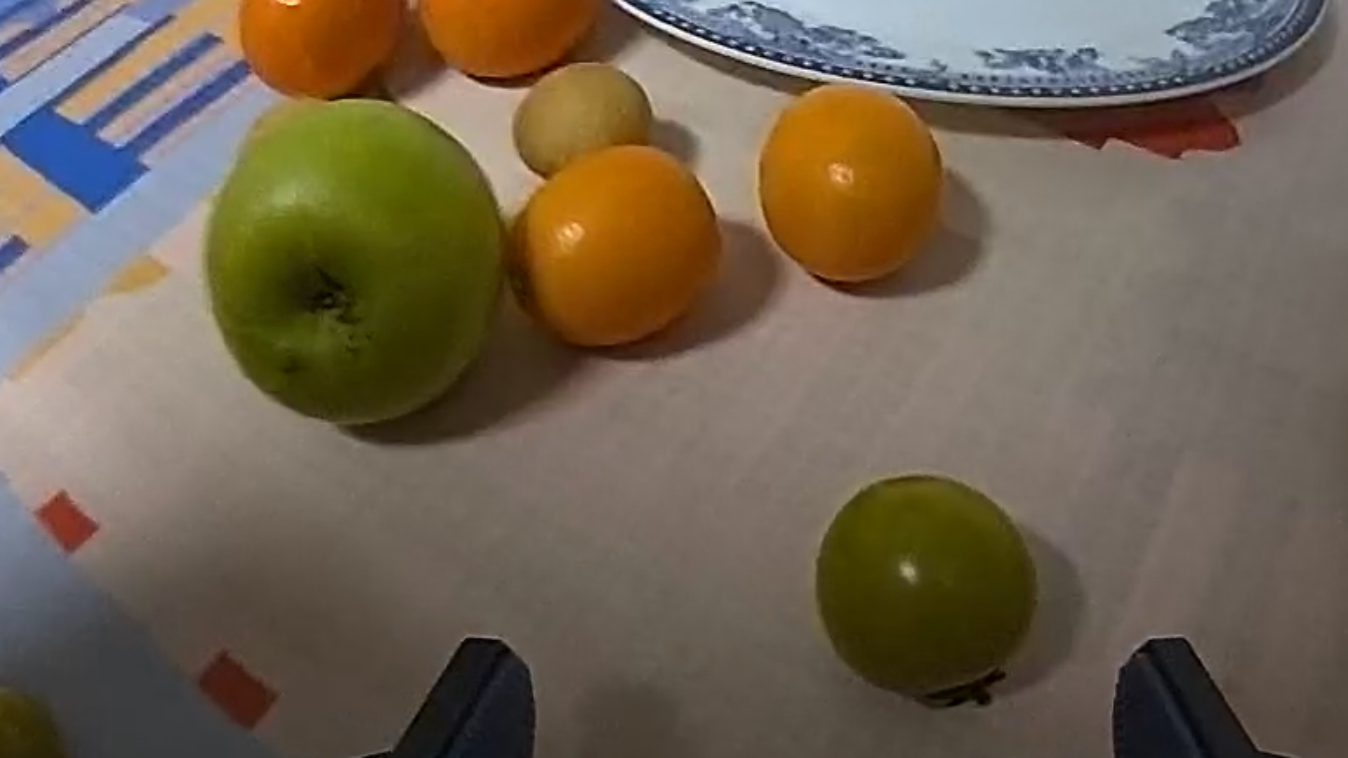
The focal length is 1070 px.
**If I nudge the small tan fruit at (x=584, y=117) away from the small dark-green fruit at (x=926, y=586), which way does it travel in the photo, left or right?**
Left.

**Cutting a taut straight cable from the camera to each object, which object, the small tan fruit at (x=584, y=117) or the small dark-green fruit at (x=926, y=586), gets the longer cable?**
The small tan fruit.

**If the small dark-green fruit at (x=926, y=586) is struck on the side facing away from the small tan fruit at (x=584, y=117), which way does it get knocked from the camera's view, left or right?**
Left.

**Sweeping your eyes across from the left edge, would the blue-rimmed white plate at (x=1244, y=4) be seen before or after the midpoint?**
After.

